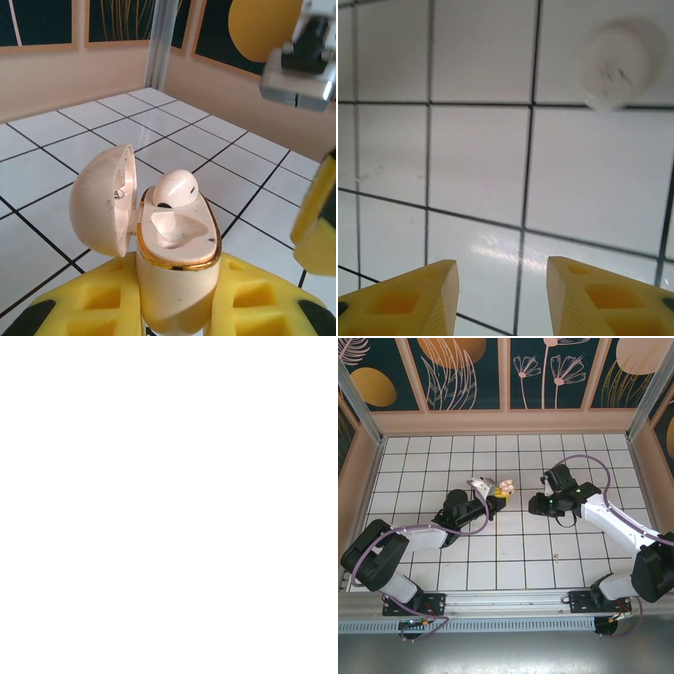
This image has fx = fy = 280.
The gap from the gripper tips to the blurred round white earbud near [614, 63] is around 141 mm.
